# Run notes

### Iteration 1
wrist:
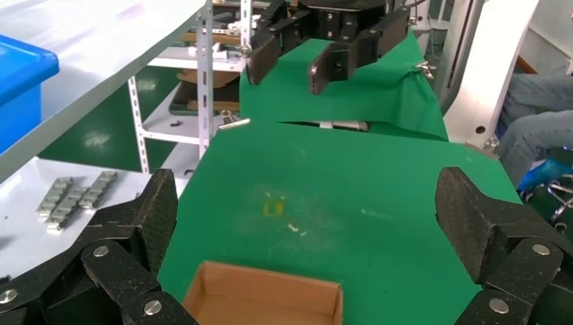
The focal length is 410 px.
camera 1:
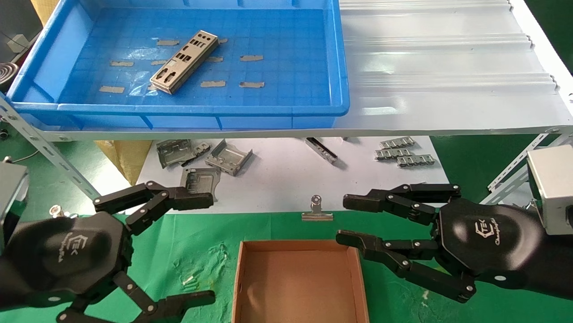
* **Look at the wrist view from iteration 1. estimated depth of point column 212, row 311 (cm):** 51.8

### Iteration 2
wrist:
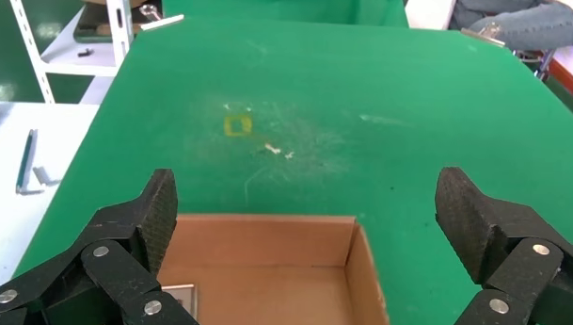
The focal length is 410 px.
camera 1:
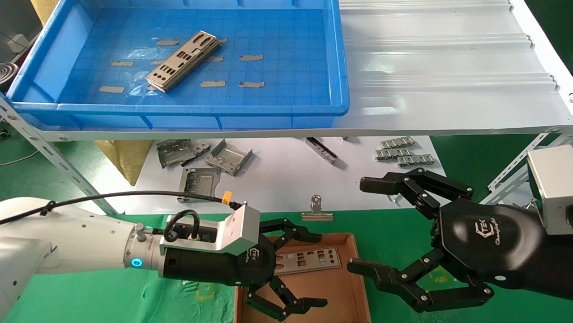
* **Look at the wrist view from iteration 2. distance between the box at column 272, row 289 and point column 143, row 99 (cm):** 28.7
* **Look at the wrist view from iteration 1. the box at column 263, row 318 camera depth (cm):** 51.2
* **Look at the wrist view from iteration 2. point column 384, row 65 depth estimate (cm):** 59.5
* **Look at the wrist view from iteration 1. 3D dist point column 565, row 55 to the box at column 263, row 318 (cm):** 307.4
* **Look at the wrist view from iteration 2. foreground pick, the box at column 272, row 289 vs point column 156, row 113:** box at column 272, row 289
